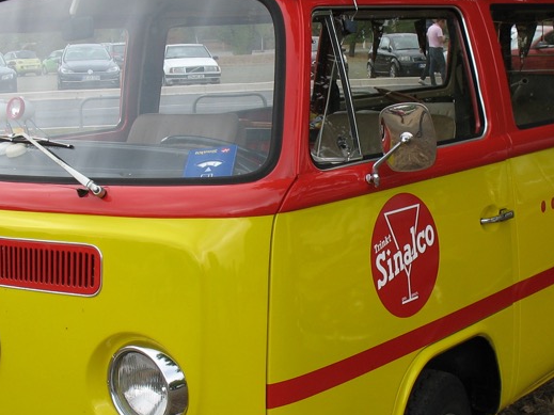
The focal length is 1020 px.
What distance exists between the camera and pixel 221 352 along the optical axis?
281 centimetres

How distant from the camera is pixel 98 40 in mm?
3457

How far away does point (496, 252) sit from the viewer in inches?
150

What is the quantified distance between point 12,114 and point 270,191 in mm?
1128

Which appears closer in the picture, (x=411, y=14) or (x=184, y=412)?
(x=184, y=412)

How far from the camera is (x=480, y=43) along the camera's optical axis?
12.8ft

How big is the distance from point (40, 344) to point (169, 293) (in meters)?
0.48

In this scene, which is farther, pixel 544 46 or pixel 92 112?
pixel 544 46

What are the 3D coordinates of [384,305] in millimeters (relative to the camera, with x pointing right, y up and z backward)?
(342, -311, -3228)

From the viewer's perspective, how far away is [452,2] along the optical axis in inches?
150

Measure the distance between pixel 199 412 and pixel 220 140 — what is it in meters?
0.85

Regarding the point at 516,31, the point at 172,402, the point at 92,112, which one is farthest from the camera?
the point at 516,31

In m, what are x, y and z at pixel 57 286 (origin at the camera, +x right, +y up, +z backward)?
(-0.64, -0.23, -2.98)

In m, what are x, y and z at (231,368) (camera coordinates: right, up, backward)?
(-0.13, -0.44, -2.81)

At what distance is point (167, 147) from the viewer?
3.18 meters

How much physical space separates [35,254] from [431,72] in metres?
1.69

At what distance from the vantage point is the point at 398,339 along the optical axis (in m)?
3.31

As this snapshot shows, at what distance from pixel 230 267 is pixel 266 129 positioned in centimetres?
49

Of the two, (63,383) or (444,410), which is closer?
(63,383)

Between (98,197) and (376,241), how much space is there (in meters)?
0.87

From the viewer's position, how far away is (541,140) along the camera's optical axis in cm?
411

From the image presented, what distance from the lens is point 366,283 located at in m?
3.16

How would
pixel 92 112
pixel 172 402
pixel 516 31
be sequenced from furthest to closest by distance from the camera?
1. pixel 516 31
2. pixel 92 112
3. pixel 172 402
